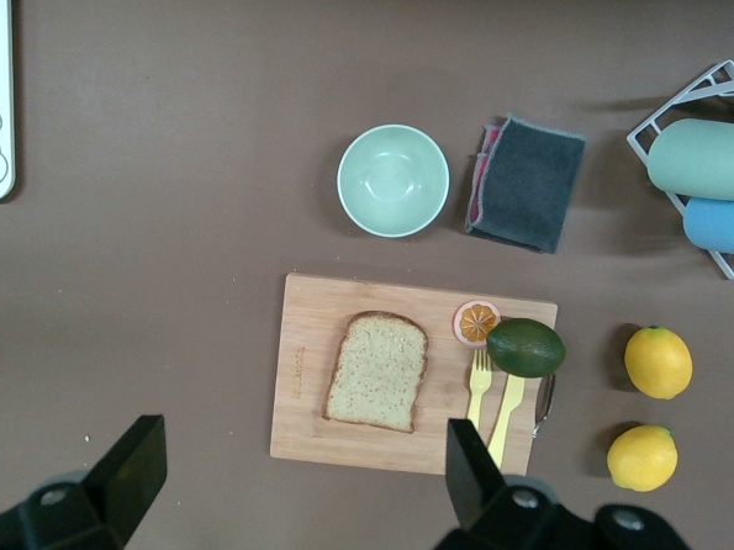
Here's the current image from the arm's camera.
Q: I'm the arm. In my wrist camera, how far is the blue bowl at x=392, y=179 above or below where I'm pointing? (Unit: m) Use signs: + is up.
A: 0.10
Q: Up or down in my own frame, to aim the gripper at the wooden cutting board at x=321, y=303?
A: down
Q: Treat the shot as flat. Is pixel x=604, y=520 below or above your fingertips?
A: Below
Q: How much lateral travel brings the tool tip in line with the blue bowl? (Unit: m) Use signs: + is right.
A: 0.07
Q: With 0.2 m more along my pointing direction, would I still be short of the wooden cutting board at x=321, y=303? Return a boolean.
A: True
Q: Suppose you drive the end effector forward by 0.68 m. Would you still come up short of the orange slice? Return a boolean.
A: False
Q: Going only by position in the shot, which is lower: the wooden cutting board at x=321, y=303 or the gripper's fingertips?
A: The gripper's fingertips
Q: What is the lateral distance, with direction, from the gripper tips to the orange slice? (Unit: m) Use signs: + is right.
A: 0.18
